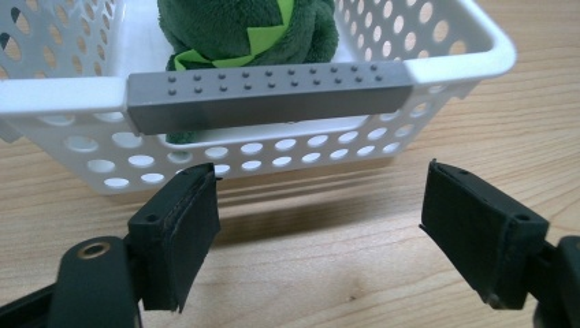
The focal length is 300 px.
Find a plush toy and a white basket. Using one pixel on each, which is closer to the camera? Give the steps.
Plush toy: at (225, 33), depth ≈ 12.1 cm
White basket: at (90, 38), depth ≈ 15.1 cm
Compare the depths: 12.1 < 15.1
Answer: plush toy
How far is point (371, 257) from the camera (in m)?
0.14
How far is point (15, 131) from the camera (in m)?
0.08
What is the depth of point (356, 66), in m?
0.09
